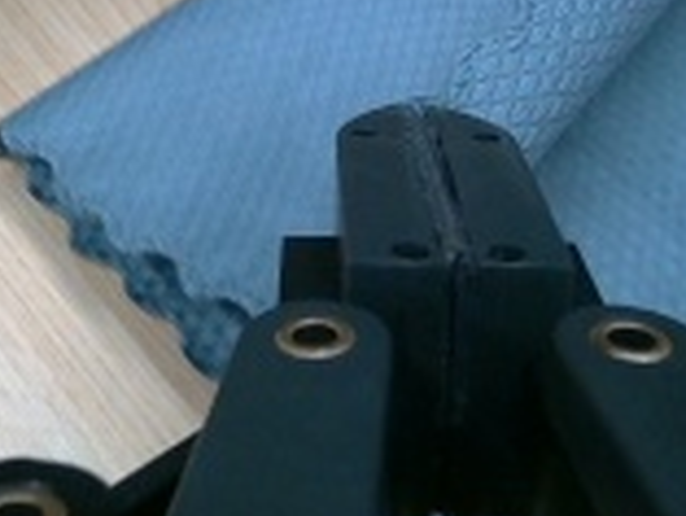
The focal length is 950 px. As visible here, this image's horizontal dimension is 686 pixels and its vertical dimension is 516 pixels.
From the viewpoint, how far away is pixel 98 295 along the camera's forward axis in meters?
0.14

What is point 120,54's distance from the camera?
0.15 metres

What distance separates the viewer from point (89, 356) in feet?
0.45

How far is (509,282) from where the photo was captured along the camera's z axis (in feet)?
0.24

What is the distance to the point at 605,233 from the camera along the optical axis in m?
0.14

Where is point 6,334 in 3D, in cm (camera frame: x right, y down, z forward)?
(-4.9, 1.1, 14.1)

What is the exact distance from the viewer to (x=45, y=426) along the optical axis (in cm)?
13.3

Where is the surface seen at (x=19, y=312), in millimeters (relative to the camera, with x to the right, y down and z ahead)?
(-48, 8, 143)

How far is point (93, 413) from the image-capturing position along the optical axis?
13.4 centimetres

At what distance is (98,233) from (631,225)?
0.265ft

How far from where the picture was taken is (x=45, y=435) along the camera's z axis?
13.3 cm

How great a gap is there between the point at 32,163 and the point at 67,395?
0.04 metres

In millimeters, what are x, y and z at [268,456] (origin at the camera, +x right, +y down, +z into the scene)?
(-5, 12, 60)

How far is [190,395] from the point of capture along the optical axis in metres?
0.13
